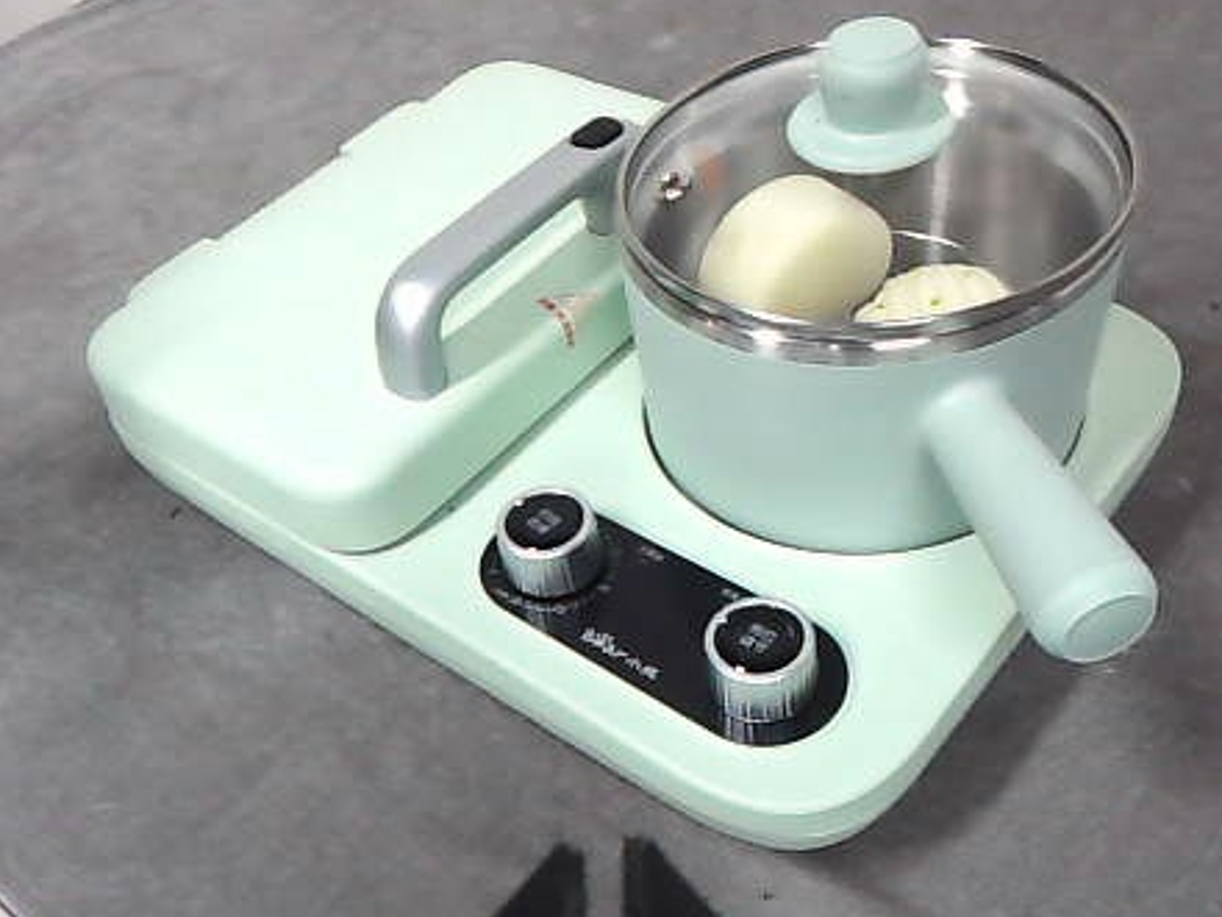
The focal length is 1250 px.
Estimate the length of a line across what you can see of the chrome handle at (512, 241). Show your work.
Physical span ≈ 13.1 cm
Endpoints: (380, 365), (634, 128)
Span in the image = √((634 − 380)² + (365 − 128)²) = 347 px
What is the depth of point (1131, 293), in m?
0.55
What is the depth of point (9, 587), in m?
0.53
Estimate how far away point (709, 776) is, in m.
0.36
